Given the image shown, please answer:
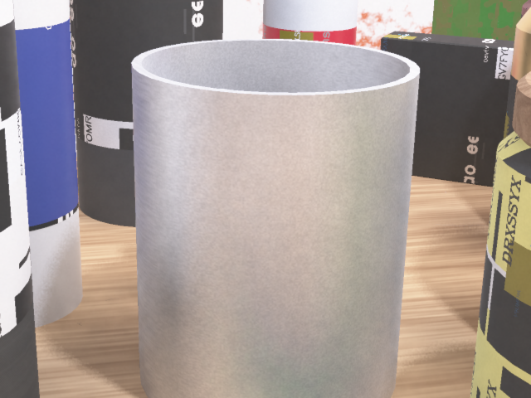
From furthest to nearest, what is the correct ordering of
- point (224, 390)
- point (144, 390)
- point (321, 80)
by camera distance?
point (321, 80), point (144, 390), point (224, 390)

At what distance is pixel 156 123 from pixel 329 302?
0.074 meters

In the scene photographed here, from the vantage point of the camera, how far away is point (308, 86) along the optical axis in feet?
1.116

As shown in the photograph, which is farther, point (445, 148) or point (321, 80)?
point (445, 148)

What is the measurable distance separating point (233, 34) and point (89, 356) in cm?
61.9

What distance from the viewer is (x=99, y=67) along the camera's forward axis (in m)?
0.441

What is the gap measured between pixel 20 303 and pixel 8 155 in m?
0.046

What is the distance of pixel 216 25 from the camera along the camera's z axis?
45.4 centimetres

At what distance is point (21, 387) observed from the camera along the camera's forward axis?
0.283 m

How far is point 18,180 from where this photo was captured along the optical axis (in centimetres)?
26.9

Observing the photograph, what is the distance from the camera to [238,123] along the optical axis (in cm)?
25.7

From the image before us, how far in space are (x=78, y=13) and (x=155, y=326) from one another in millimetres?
201

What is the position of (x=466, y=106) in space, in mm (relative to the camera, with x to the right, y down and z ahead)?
(114, -53, 526)

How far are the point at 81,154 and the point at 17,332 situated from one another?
204mm

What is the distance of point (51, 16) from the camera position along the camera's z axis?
1.086ft

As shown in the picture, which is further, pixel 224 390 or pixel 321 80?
pixel 321 80

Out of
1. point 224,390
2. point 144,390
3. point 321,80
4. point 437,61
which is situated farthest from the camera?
point 437,61

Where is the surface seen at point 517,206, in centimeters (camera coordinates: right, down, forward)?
(6.4, 0.2, 23.5)

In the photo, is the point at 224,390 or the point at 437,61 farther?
the point at 437,61

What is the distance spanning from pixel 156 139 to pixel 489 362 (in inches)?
4.52

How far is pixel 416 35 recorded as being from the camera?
54.3cm

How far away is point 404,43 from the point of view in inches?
20.85

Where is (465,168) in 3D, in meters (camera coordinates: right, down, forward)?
(0.116, -0.018, 0.538)
